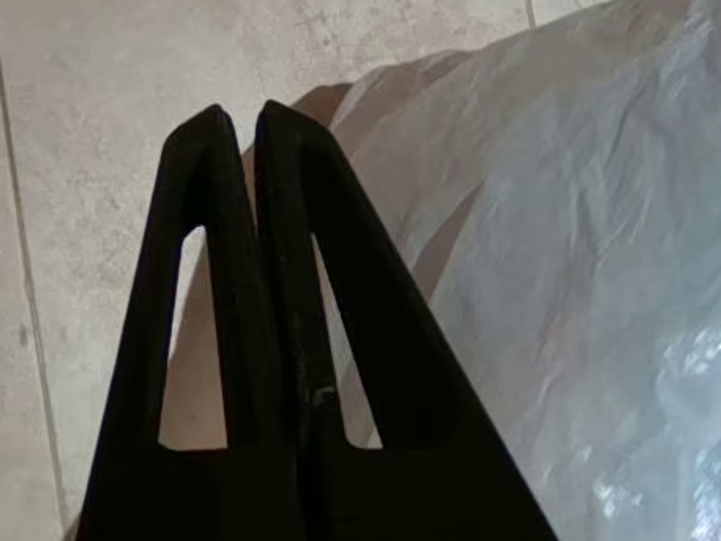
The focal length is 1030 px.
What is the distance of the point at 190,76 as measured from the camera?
0.551m

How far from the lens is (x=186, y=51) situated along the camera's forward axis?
21.72 inches

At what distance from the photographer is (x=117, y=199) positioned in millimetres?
536

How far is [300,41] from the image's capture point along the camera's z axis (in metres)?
0.571

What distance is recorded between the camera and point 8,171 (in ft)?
1.703

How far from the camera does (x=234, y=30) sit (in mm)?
560
